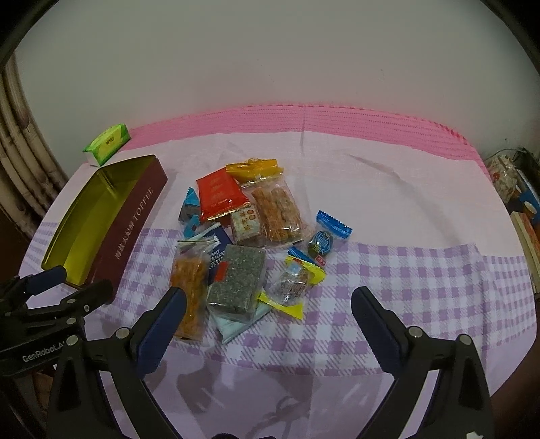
Please tell me the depth of the yellow-wrapped sweet at 294,287 as seen from the camera. In centimetres, please. Use a full sentence.
=> The yellow-wrapped sweet at 294,287 has a depth from the camera of 18.7 cm.
Estimate depth: the grey-green block at 236,280. In centimetres, please. Use a full sentence.
=> From the viewpoint of this photo, the grey-green block at 236,280 is 17.0 cm away.
The green tissue pack at 108,144 or the blue candy at 332,228, farther from camera? Use a full sentence.
=> Depth comparison of the green tissue pack at 108,144 and the blue candy at 332,228: the farther is the green tissue pack.
Distance from camera to the red packet at 219,196: does it exceed 10 cm?
=> yes
Range to point 378,252 (centimetres)? Use a full sentence.
=> The camera sees point 378,252 at a depth of 21.6 cm.
